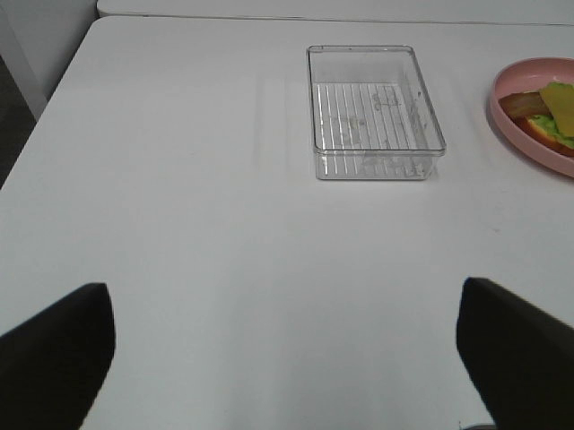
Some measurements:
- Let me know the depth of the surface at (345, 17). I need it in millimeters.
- approx. 699 mm
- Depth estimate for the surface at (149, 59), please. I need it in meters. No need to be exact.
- approx. 0.62 m
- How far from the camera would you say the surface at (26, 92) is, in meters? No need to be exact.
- approx. 0.58 m
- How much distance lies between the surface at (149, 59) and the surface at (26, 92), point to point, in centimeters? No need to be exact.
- approx. 16 cm
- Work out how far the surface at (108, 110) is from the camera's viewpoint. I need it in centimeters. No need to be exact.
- approx. 55 cm
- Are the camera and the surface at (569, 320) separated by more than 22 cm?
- yes
